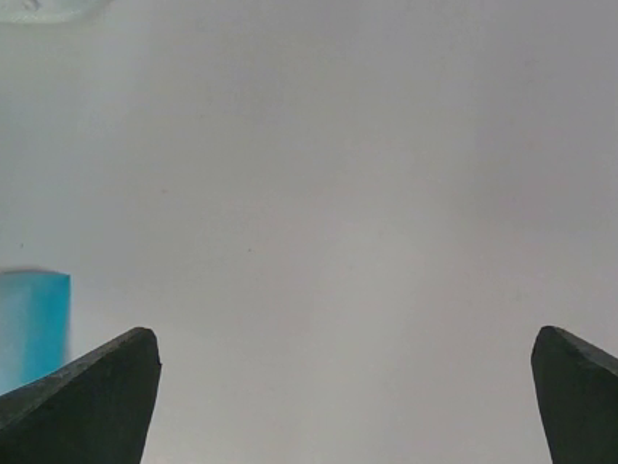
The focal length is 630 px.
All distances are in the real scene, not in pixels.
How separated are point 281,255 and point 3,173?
5.16 inches

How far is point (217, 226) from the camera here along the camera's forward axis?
1.000 feet

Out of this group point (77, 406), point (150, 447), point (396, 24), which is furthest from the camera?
point (396, 24)

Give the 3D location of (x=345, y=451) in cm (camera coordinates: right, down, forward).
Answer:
(1.9, 11.1, 30.9)

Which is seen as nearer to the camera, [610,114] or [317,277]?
[317,277]

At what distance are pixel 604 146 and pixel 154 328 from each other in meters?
0.25

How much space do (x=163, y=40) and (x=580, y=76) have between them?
216mm

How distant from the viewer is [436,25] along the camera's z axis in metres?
0.32

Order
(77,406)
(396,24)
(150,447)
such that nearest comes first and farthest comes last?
(77,406) < (150,447) < (396,24)

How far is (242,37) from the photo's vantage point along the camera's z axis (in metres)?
0.31

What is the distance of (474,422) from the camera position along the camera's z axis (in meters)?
0.32

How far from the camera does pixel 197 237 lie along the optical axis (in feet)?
0.99

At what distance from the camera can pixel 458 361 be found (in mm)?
317

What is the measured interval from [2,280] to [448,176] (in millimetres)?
218

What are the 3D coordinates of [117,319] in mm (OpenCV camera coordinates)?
(-89, 41, 298)

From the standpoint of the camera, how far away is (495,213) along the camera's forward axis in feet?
1.05

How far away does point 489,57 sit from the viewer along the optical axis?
1.062 ft

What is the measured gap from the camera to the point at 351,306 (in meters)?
0.31

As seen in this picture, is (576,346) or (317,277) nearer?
(576,346)

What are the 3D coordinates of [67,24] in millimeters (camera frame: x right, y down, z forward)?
(-110, -95, 300)

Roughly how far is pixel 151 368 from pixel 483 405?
222 millimetres

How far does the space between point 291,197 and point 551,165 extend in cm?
14.0
